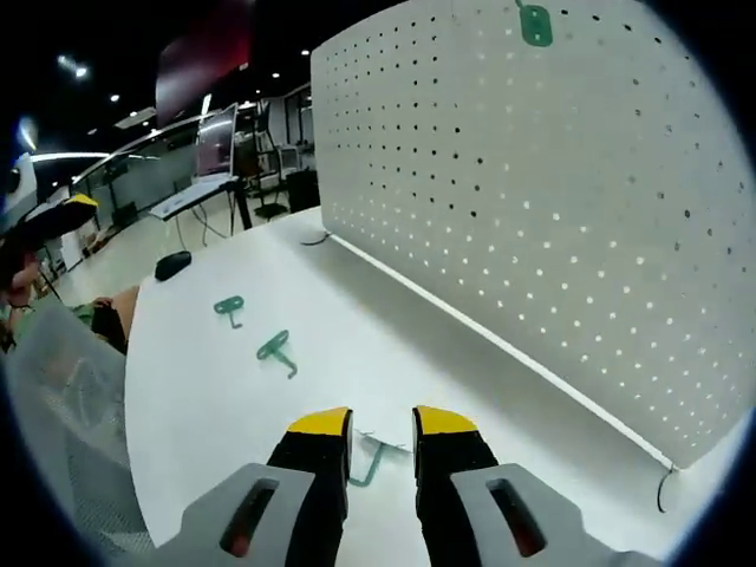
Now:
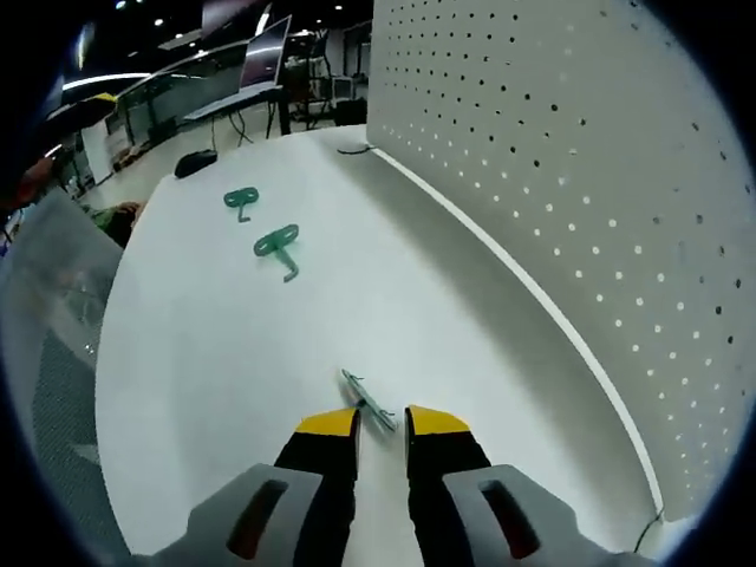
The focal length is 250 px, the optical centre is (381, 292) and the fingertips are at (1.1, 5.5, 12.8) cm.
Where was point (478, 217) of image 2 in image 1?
[447, 298]
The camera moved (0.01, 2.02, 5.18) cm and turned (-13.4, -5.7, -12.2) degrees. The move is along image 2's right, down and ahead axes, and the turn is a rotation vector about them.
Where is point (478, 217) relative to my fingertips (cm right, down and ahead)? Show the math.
In image 1: (447, 298)
Lens distortion: too large to triangulate
Estimated depth ≈ 23.4 cm
Right of the camera ≈ 9.9 cm
Down from the camera ≈ -7.6 cm
From the fingertips = (right, down, depth) − fingertips = (9.9, -7.6, 23.4) − (1.1, 5.5, 12.8) = (8.8, -13.1, 10.6) cm
If I closed now, would that point be between the fingertips? no
